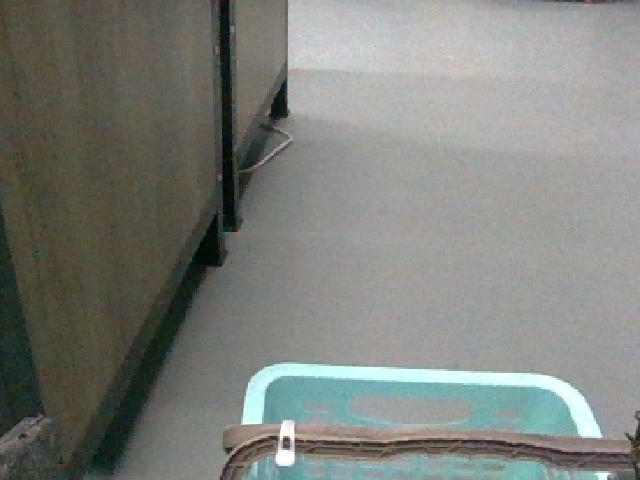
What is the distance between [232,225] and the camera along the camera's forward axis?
1118 mm

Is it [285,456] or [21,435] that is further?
[285,456]

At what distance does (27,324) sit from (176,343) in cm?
41.8

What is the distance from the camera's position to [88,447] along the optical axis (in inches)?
23.98

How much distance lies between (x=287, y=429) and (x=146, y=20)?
1.502 feet

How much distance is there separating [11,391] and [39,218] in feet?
0.39

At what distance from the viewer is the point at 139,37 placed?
0.68 m

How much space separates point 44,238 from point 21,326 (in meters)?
0.07

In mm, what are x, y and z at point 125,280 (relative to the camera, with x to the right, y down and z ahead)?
(-190, 40, 674)

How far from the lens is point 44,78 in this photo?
47.7 centimetres

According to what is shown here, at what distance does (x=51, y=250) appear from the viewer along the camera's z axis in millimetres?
501

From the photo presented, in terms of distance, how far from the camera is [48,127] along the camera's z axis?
0.49 meters

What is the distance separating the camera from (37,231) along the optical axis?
48.0cm

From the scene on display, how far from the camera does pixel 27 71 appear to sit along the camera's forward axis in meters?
0.45

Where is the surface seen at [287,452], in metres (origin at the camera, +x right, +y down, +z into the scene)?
(-0.020, 0.127, 0.411)

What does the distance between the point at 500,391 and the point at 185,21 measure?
1.801ft

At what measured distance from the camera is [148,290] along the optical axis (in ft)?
2.47

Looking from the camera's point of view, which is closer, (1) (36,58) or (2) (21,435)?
(2) (21,435)

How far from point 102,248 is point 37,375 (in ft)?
0.50

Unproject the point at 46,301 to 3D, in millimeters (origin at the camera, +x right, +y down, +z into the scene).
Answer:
(-199, 45, 495)
